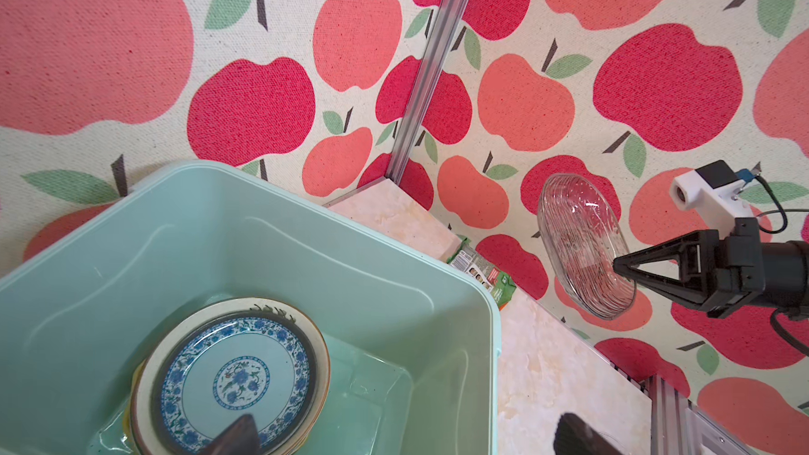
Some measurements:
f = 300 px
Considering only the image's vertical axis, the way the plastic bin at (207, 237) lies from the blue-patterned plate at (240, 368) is up.
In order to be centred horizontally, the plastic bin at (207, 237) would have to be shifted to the right.
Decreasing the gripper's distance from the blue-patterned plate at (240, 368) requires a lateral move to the left.
